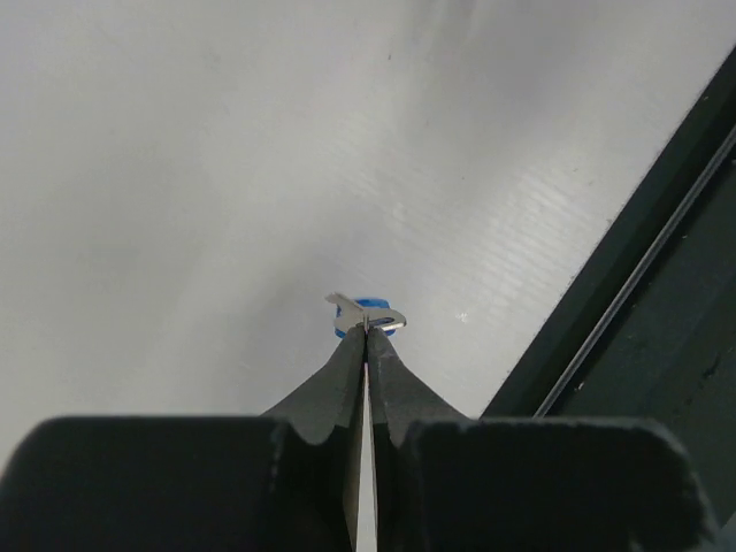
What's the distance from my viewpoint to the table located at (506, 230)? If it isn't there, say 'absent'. 24.6 centimeters
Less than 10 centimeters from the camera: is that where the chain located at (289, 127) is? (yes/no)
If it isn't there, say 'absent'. absent
